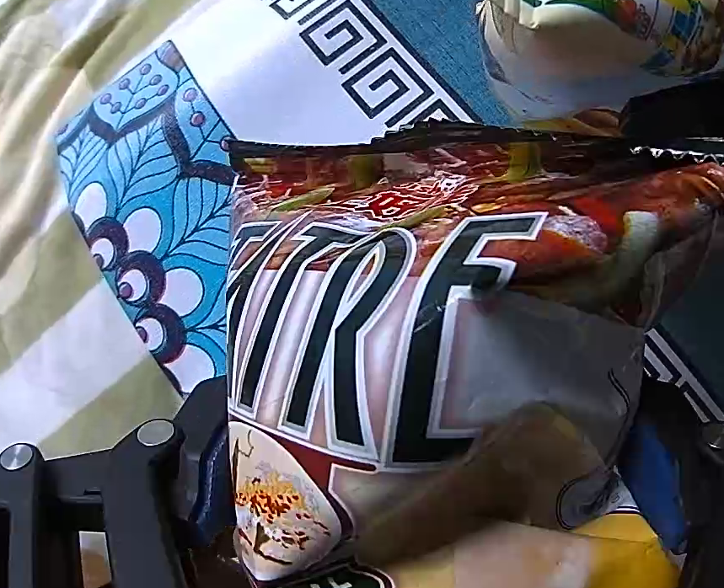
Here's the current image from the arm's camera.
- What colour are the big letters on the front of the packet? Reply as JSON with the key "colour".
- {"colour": "black"}
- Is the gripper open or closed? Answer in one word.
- Open
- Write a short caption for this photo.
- Shiny food packet over patterned fabric
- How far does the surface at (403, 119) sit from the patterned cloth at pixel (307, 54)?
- 4.0 centimeters
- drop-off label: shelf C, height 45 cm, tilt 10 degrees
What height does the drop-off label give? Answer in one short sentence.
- The label gives a height of 45 cm.
